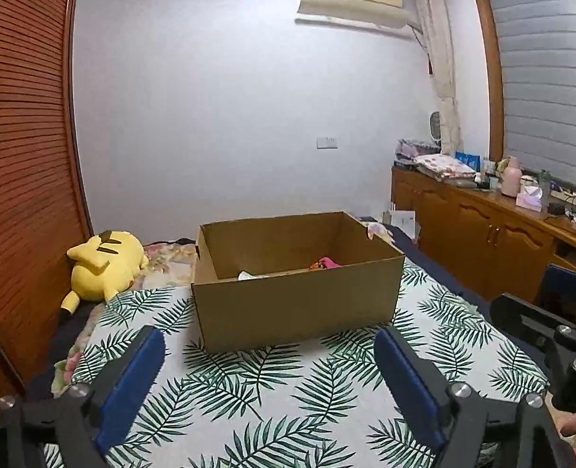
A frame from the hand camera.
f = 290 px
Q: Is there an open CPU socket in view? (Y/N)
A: N
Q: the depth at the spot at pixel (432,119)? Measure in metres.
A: 2.2 m
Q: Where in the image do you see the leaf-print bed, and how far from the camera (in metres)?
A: (272,408), 0.3 m
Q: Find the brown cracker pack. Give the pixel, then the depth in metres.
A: not in the image
